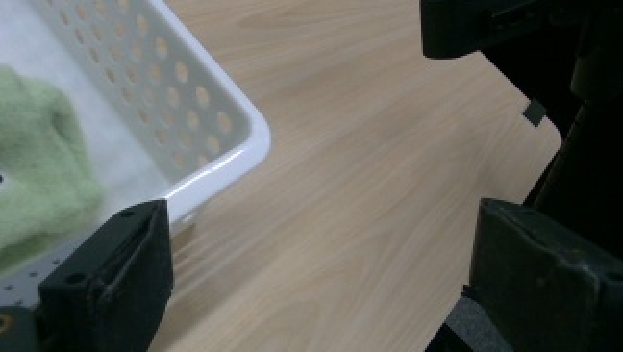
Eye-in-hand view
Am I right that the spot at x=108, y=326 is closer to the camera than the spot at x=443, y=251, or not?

yes

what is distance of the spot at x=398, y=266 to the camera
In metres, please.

around 0.269 m

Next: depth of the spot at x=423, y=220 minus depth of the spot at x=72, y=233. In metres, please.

around 0.130 m

